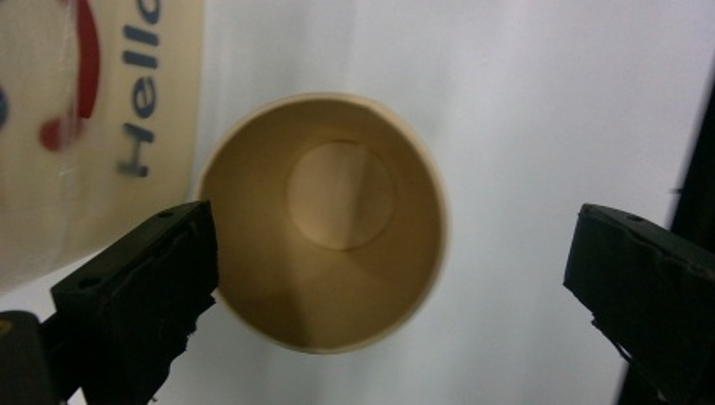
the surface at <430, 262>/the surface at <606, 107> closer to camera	the surface at <430, 262>
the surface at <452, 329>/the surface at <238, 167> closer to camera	the surface at <238, 167>
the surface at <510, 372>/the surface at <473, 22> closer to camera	the surface at <473, 22>
